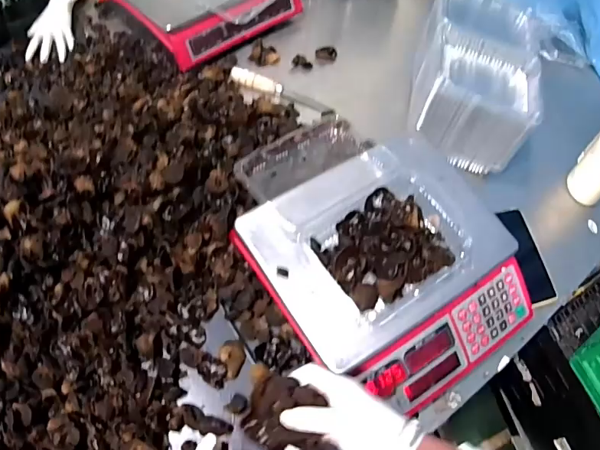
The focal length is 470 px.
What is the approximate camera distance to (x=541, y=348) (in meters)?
0.671

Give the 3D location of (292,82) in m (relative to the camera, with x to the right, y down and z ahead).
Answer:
(-0.013, -0.263, 0.844)

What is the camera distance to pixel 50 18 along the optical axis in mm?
833

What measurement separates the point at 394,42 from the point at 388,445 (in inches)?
38.70

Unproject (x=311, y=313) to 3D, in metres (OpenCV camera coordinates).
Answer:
(0.014, 0.099, 0.524)

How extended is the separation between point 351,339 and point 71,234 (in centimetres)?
36.6

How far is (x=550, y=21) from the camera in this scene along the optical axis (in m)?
0.950

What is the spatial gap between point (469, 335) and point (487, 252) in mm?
107

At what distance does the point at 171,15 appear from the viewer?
750mm

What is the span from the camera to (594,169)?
0.697 meters

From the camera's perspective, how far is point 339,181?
0.563 metres

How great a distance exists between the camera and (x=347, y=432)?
0.378m

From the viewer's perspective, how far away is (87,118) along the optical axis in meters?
0.692

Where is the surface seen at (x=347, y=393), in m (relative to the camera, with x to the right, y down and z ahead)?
(0.043, 0.147, 0.394)

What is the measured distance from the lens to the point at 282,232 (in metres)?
0.541

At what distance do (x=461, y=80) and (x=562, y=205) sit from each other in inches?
11.93
